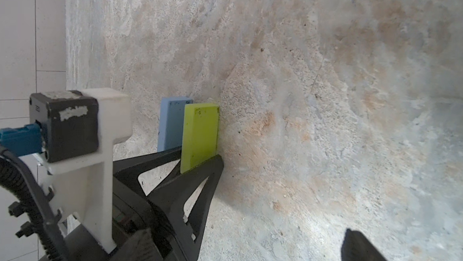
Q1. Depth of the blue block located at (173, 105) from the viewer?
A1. 263 mm.

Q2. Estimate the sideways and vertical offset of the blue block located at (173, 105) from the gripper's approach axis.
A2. Left: 69 mm, then down: 41 mm.

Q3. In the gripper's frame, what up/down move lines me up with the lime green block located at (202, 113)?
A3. Down: 34 mm.

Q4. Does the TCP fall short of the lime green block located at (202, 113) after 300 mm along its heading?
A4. No.

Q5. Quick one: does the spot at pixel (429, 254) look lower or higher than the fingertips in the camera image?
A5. Lower.

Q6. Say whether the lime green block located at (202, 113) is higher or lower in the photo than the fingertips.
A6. Higher.

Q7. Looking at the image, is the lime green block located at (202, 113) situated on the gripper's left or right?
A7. Left.

